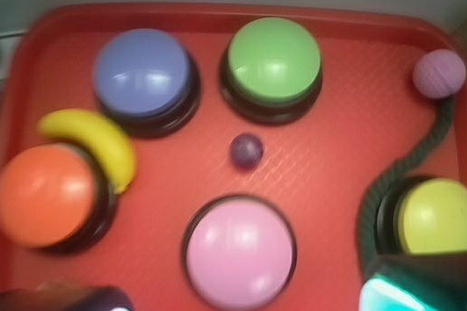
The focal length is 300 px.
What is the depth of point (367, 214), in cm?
23.8
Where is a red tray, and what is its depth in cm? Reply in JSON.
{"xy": [331, 249], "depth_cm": 23.8}
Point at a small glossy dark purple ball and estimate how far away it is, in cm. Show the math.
Position in the image: (247, 150)
Edge pixels: (246, 133), (246, 168)
Apparent span = 168 − 133 = 35 px
Real span ≈ 2.6 cm
Depth = focal length × real span ÷ apparent span = 300 × 2.6 ÷ 35 = 22.3 cm
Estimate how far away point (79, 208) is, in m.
0.20
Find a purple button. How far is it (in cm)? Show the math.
Position in the image: (143, 70)
Edge pixels: (107, 43), (185, 121)
Apparent span = √((185 − 107)² + (121 − 43)²) = 110 px
Real span ≈ 8.6 cm
Depth = focal length × real span ÷ apparent span = 300 × 8.6 ÷ 110 = 23.5 cm
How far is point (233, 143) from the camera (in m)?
0.23
